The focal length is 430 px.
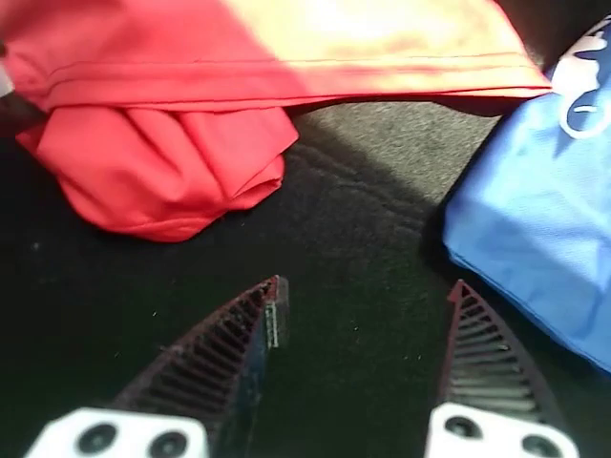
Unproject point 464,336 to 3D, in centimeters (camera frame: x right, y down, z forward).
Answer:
(3.9, 2.7, 10.4)

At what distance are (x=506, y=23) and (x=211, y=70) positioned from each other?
17.2 cm

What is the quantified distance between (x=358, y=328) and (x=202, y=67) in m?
0.182

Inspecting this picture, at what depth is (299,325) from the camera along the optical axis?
0.273m

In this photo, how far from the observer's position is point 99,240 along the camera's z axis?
0.833ft

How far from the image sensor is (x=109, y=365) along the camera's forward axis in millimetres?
266

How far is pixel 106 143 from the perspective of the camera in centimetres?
23.1

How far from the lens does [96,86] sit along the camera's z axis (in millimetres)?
230

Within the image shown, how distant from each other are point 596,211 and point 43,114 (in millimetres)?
317

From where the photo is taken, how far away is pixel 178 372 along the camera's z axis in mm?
92

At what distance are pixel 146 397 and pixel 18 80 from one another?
0.737 feet

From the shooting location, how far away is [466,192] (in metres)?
0.251

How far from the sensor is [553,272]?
0.250 metres

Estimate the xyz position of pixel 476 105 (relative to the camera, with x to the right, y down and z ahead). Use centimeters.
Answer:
(10.7, -7.1, 26.3)

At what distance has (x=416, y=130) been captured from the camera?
0.262 m

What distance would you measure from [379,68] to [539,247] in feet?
0.452

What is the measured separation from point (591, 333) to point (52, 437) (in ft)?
0.932

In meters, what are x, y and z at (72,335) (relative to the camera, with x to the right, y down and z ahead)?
(-0.137, 0.067, 0.261)
